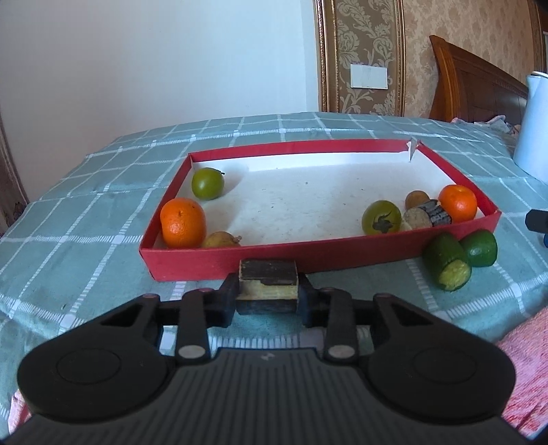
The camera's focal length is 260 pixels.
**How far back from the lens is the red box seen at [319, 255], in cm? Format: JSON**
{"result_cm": 16.4}

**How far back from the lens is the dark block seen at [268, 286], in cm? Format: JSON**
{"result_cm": 13.2}

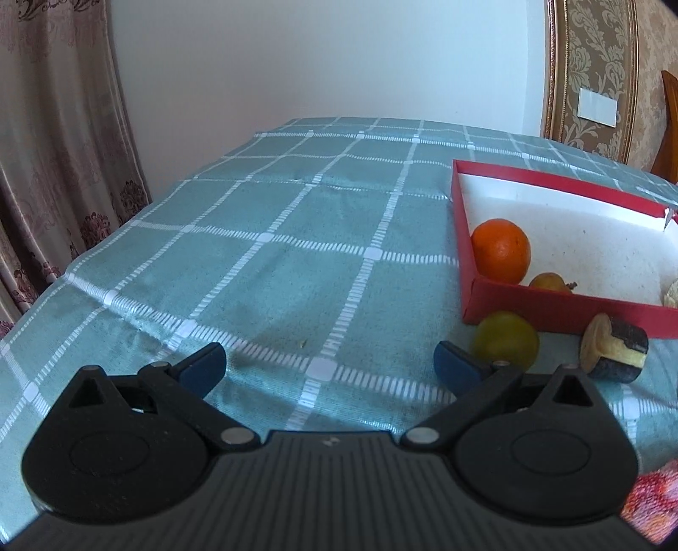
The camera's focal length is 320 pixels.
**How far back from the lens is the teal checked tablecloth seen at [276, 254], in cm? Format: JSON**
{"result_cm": 23.4}

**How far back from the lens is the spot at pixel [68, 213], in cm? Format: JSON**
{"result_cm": 63.3}

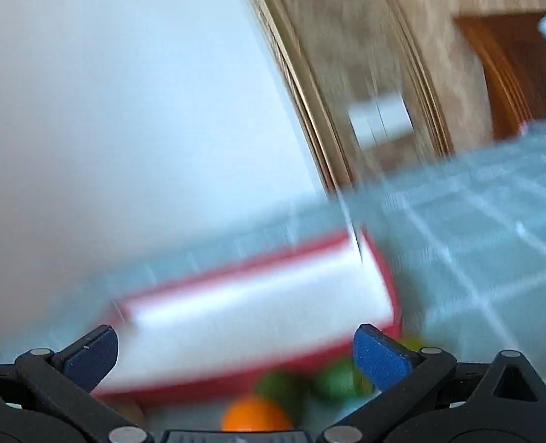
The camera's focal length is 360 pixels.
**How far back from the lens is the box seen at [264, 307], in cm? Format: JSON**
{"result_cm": 36.3}

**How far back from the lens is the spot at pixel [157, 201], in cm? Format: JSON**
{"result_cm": 97.3}

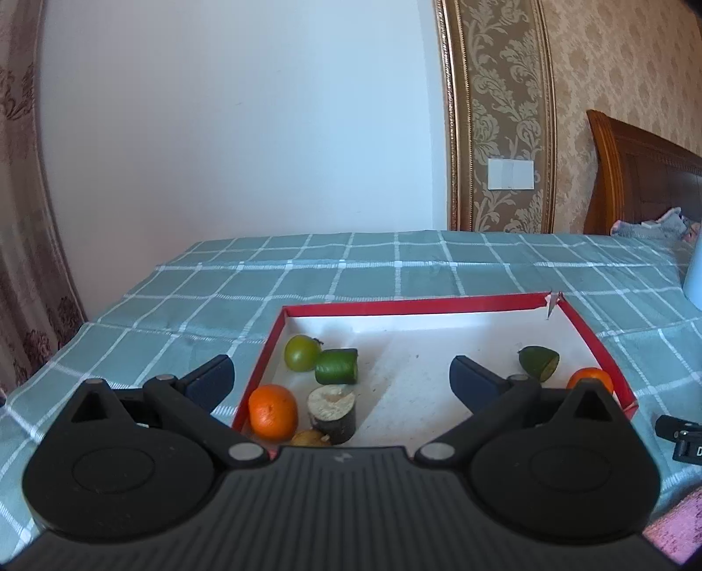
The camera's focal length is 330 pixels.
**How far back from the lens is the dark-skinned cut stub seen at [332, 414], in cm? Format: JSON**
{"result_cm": 21.0}

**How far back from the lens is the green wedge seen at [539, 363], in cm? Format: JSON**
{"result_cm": 24.2}

